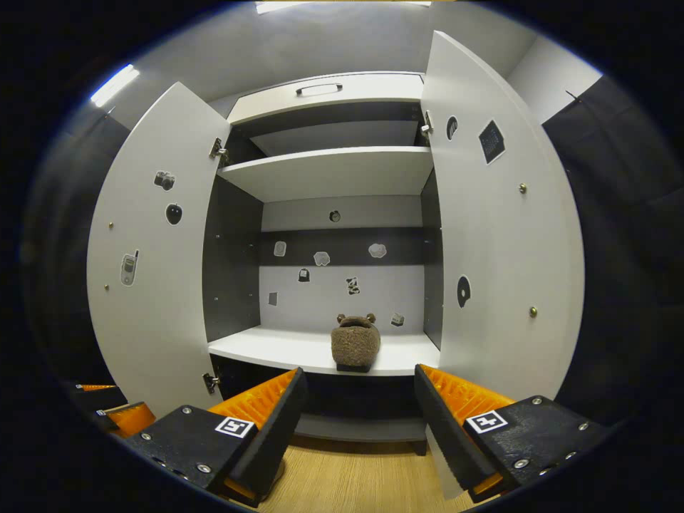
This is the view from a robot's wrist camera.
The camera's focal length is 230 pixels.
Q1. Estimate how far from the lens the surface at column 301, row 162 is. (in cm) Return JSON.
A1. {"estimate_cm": 47.1}

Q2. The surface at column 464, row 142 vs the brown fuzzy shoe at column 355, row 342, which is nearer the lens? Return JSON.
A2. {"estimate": "surface at column 464, row 142"}

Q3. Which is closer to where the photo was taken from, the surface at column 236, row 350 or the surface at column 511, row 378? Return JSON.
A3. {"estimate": "surface at column 511, row 378"}

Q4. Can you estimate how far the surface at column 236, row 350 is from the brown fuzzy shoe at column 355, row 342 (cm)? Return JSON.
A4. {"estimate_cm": 27.9}

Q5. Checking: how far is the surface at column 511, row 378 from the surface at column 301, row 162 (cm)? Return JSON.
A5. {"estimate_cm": 54.7}

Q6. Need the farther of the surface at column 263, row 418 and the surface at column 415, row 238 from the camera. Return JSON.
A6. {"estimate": "surface at column 415, row 238"}

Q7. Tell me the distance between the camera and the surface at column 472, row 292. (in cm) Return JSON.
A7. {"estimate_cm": 22.3}

